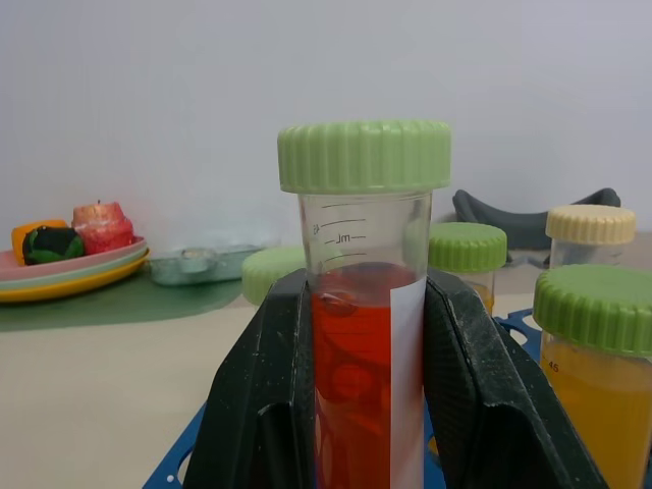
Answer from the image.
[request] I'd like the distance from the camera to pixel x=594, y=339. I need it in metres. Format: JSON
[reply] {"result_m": 0.113}
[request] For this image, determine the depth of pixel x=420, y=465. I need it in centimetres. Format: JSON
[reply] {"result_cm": 9.2}
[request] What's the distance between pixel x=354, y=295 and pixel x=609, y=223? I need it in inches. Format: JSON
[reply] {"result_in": 6.9}
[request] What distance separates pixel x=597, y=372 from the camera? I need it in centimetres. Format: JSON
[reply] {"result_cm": 11.6}
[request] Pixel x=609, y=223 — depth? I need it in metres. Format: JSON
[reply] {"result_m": 0.193}
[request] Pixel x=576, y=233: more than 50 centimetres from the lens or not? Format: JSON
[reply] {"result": false}
